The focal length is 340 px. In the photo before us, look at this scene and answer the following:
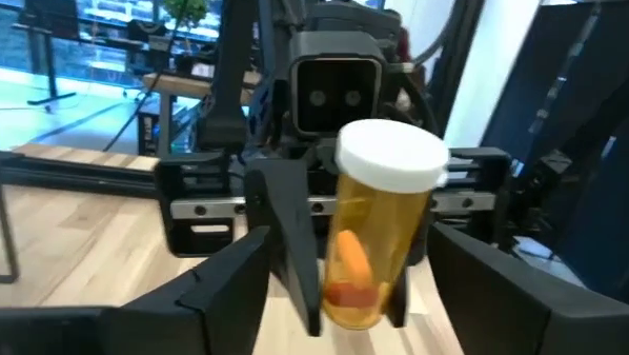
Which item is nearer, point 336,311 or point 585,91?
point 336,311

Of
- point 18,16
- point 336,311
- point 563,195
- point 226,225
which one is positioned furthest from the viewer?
point 18,16

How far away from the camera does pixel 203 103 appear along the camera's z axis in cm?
52.9

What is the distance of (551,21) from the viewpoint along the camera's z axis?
2.610 m

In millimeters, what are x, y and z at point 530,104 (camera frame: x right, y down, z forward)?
(1728, -580, 2690)

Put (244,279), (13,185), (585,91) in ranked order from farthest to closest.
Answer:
(585,91)
(13,185)
(244,279)

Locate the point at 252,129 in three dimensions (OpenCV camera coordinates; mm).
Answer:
(-56, -44, 311)

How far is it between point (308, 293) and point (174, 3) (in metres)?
2.229

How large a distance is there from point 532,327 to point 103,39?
13.764ft

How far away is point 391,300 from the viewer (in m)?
0.113

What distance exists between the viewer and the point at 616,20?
2.114 meters

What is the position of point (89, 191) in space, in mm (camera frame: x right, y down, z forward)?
(-370, 23, 559)

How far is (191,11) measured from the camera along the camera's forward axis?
192.8cm

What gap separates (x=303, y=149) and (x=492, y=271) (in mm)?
130

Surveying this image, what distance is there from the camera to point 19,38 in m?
3.319

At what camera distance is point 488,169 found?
17.8 centimetres

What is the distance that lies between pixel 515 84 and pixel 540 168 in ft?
8.821

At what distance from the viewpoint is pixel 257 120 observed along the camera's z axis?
0.295 metres

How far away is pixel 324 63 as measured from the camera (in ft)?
0.540

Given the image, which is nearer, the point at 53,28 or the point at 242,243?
the point at 242,243

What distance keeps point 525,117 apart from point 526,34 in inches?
30.10

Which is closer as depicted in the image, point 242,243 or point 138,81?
point 242,243

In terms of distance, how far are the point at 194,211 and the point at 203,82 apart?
1.835m
